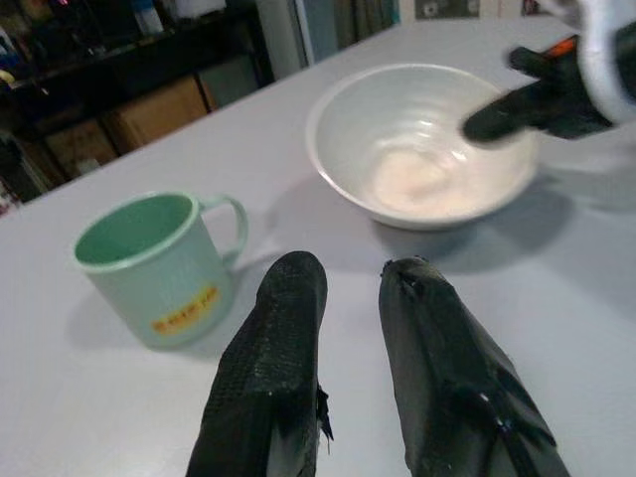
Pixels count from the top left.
### In this picture, how far from the camera is the bowl @ (417, 148)?
A: 179 mm
B: 47 mm
C: 91 mm
D: 350 mm
D: 350 mm

### What depth would a depth sensor at the camera report for the mug @ (158, 264)?
A: 238 mm
B: 159 mm
A: 238 mm

### How far is the mug @ (158, 264) away from the bowl @ (417, 148)?
A: 441 mm
B: 844 mm
C: 121 mm
D: 231 mm
D: 231 mm

### For pixel (612, 208) and pixel (516, 301), whose distance to the camera is larger?
A: pixel (516, 301)
B: pixel (612, 208)
B: pixel (612, 208)

